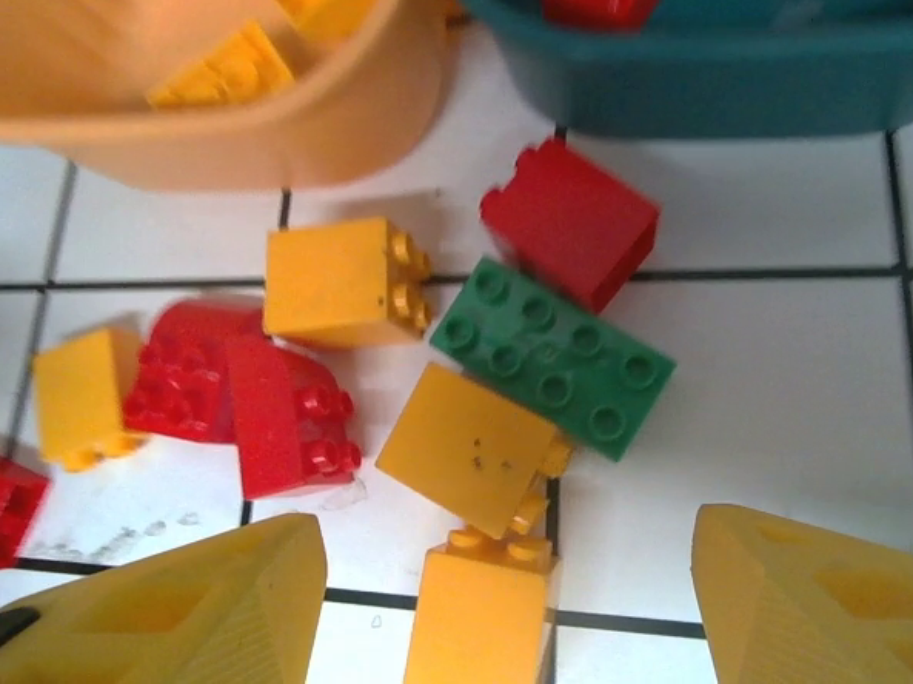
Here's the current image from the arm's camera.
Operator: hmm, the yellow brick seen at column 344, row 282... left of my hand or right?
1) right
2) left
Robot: 2)
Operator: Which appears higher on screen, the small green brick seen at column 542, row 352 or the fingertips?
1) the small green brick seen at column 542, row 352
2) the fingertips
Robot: 1)
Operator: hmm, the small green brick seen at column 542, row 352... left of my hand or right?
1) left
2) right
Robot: 2)
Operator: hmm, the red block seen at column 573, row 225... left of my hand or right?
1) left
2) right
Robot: 2)
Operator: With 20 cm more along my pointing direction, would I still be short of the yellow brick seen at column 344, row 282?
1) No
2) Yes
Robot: 1)
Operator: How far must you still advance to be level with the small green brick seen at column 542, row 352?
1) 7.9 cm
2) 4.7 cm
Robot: 1)
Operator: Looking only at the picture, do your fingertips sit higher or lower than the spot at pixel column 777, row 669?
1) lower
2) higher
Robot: 2)
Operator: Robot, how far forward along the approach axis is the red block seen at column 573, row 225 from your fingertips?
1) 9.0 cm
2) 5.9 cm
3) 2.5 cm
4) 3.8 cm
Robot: 1)
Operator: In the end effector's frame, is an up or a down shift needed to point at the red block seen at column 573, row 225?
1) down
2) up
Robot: 2)
